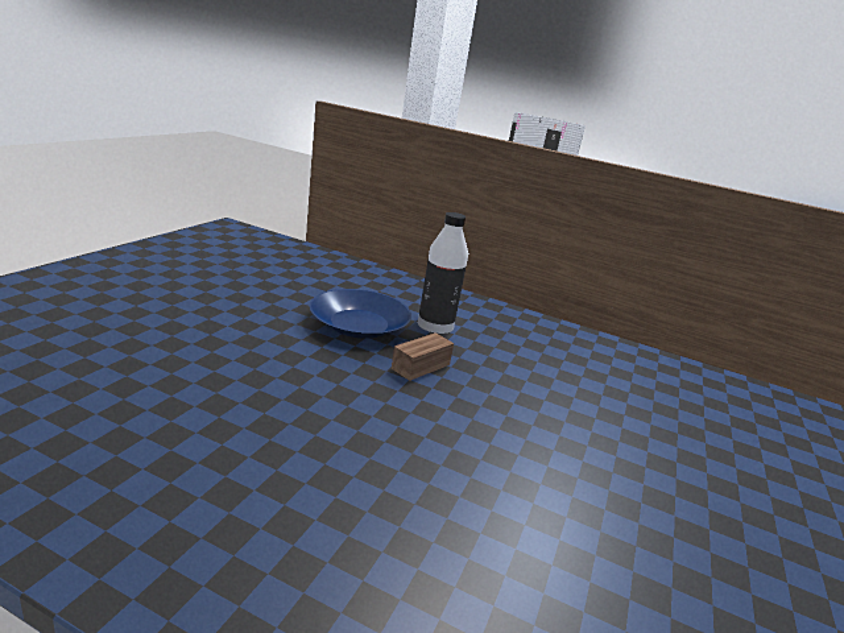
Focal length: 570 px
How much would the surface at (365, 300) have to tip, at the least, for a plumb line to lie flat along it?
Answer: 54°.
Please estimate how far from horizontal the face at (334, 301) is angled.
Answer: 36°.
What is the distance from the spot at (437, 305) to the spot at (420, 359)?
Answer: 145mm.
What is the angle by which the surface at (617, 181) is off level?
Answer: 90°.
